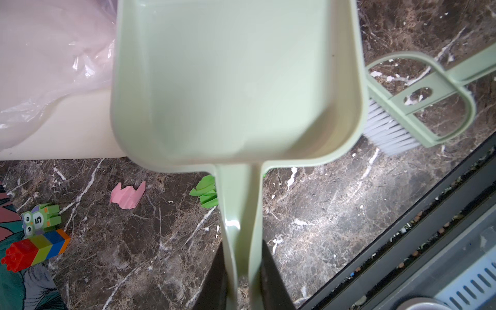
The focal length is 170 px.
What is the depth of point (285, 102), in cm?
10.2
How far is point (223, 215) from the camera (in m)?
0.07
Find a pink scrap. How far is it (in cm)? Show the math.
Position in the image: (126, 197)
Opposite edges: (127, 186), (129, 208)
Size in the image = sqrt((129 - 127)^2 + (208 - 186)^2) = 22 px
Physical size ≈ 3.9 cm
Depth = focal length * physical size / size in the image = 170 * 3.9 / 22 = 30.1 cm
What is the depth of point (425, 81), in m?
0.15
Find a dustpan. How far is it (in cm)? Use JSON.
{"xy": [240, 96], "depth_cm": 10.4}
